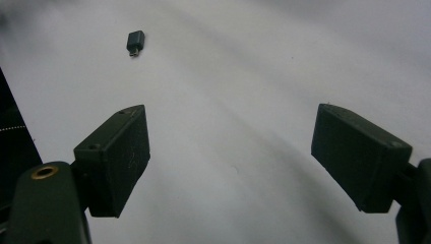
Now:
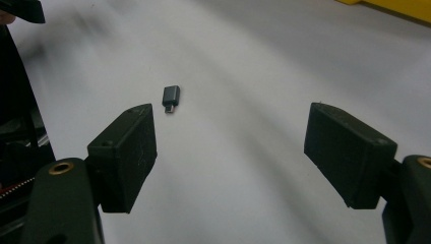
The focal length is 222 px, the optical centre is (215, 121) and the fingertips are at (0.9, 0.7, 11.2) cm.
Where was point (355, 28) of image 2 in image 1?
out of view
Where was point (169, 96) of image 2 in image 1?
[133, 40]
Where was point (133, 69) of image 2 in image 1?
[99, 25]
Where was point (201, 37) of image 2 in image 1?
out of view
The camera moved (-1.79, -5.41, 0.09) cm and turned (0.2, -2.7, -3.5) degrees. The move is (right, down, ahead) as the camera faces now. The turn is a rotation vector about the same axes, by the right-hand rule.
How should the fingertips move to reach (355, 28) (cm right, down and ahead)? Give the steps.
Same point in image 1: out of view, so can't triangulate
Estimated depth ~ 18.4 cm
Right of the camera ~ 11.8 cm
Down from the camera ~ -7.8 cm
From the fingertips = (right, down, depth) - fingertips = (11.8, -7.8, 18.4) - (0.9, 0.7, 11.2) = (10.9, -8.5, 7.2) cm
Between the fingers? no
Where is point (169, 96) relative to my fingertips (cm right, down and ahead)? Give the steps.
Same point in image 1: (133, 40)
Lens distortion: small
Without the rotation = (133, 40) rotated by (-0.2, 2.7, 3.5) degrees = (150, 38)
Parallax in y = 38 - 96 = -58 px
Pixels from centre = 38 - 121 = -83 px
Depth = (focal length * move down - pixels from centre * move ahead) / parallax = (222 * (-5.41) - (-83) * 0.09) / (-58) = (-1201.02 - (-7.47)) / (-58) = -1193.55 / (-58) = 20.6 cm
Right of the camera = (x - centre x) * depth / focal length = (169 - 215) * 20.6 / 222 = -4.3 cm
Down from the camera = (y - centre y) * depth / focal length = (96 - 121) * 20.6 / 222 = -2.3 cm
From the fingertips = (right, down, depth) - fingertips = (-4.3, -2.3, 20.6) - (0.9, 0.7, 11.2) = (-5.2, -3.0, 9.4) cm
Between the fingers? no
